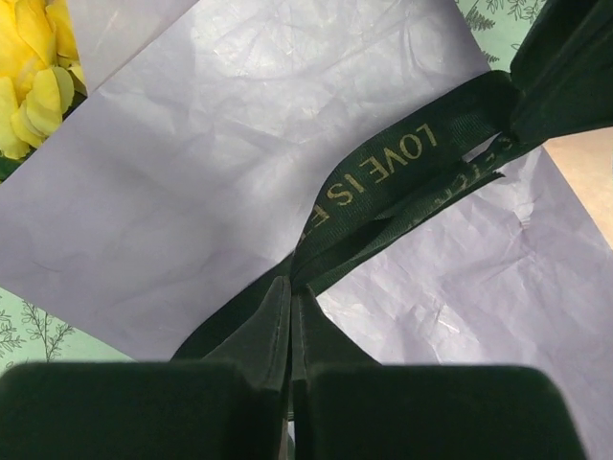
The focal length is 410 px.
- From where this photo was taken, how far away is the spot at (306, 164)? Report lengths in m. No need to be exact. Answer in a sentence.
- Seen from the camera, the spot at (306, 164) lies at a depth of 0.18 m.
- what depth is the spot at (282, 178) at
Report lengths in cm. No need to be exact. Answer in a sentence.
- The spot at (282, 178) lies at roughly 18 cm from the camera.
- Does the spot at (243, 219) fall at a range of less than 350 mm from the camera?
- yes
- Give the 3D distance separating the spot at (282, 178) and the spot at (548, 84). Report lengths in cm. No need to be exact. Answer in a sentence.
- The spot at (282, 178) and the spot at (548, 84) are 10 cm apart.
